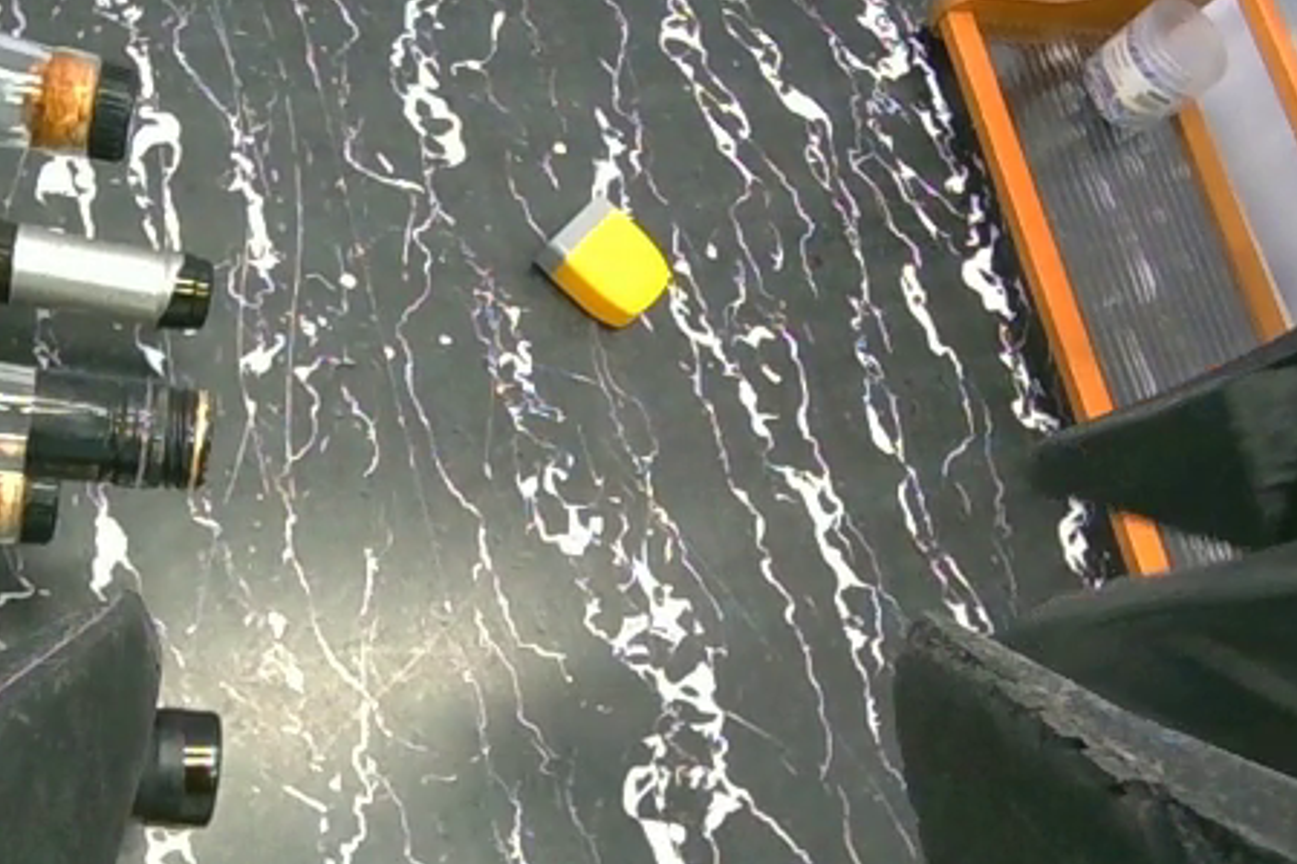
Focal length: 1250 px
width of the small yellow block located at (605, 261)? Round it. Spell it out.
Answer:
Five centimetres
